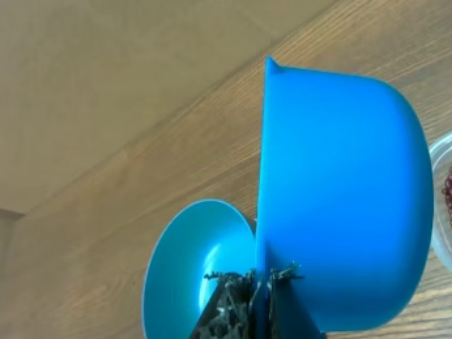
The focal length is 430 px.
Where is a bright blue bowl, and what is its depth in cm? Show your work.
Position in the image: (205, 243)
Endpoints: (143, 325), (239, 213)
Size in pixels = √((239 − 143)² + (325 − 213)²) = 148 px
Physical size ≈ 15.0 cm
Depth = focal length × physical size ÷ size in pixels = 430 × 15.0 ÷ 148 = 43.6 cm
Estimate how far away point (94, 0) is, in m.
0.524
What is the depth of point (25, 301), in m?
0.856
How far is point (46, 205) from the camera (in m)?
0.955
